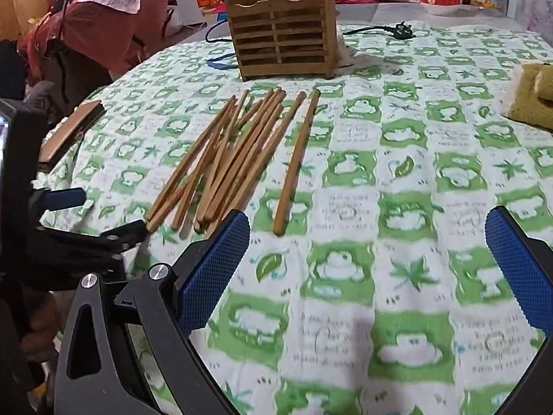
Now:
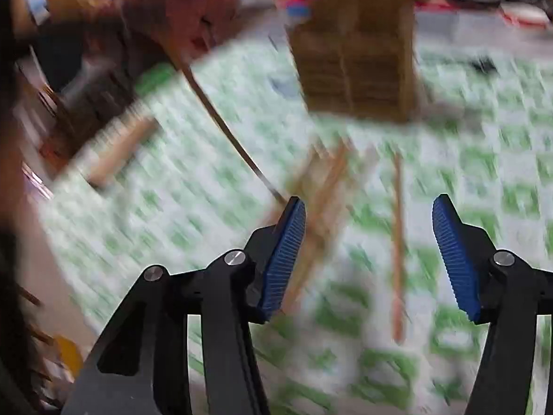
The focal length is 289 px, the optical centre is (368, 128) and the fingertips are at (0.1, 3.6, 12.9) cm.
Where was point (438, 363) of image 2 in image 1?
[394, 244]
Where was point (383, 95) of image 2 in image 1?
[310, 52]
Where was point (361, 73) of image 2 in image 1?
[289, 33]
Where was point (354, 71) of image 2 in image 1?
[283, 32]
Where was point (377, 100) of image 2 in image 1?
[304, 57]
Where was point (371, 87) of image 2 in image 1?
[298, 46]
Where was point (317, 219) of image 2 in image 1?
[251, 143]
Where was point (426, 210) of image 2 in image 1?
[354, 123]
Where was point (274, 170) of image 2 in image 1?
[209, 116]
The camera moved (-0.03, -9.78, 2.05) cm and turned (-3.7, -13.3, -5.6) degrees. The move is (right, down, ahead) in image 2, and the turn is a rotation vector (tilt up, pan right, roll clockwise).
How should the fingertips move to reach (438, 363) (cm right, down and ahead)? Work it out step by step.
Same point in image 1: (394, 244)
Lens distortion: too large to triangulate
Depth by eye ≈ 14.8 cm
Right of the camera ≈ 4.9 cm
Down from the camera ≈ 16.4 cm
From the fingertips = (right, down, depth) - fingertips = (4.9, 16.4, 14.8) - (0.1, 3.6, 12.9) = (4.8, 12.8, 1.9) cm
Would the fingertips close on that exact spot? no
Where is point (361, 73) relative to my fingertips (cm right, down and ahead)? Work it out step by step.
Same point in image 1: (289, 33)
Lens distortion: too large to triangulate
Depth by eye ≈ 33.5 cm
Right of the camera ≈ -0.9 cm
Down from the camera ≈ -6.5 cm
From the fingertips = (right, down, depth) - fingertips = (-0.9, -6.5, 33.5) - (0.1, 3.6, 12.9) = (-1.0, -10.1, 20.6) cm
Would the fingertips close on that exact spot? no
